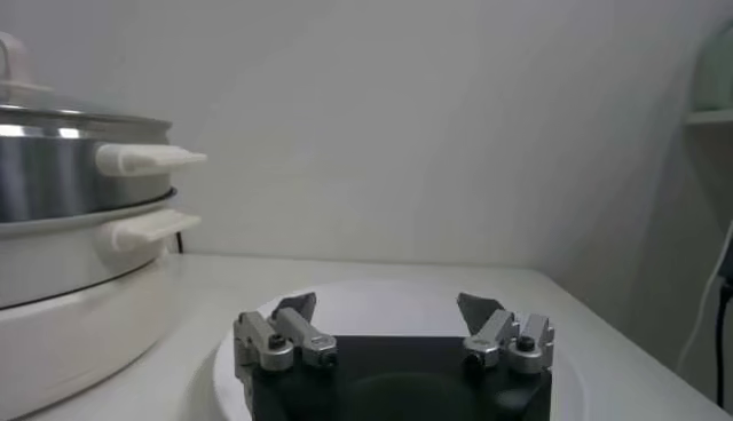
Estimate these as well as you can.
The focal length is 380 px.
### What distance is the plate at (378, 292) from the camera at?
roughly 19 inches

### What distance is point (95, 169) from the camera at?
roughly 11 inches

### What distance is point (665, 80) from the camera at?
roughly 24 inches

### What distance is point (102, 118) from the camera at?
roughly 11 inches

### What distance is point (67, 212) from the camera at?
roughly 11 inches

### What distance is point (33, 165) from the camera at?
roughly 10 inches

